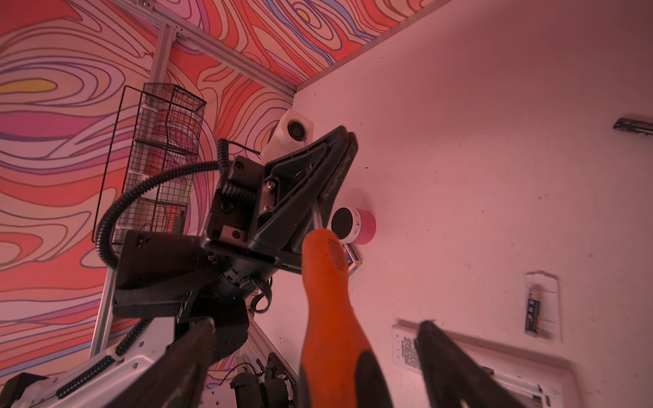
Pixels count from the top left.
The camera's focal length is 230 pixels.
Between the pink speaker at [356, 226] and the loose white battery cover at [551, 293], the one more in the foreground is the loose white battery cover.
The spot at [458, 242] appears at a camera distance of 30 centimetres.
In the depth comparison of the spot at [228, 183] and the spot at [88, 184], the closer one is the spot at [228, 183].
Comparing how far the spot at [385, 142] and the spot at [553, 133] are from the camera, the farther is the spot at [385, 142].
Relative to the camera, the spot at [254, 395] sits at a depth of 46 centimetres.
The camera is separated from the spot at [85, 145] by 53 centimetres.
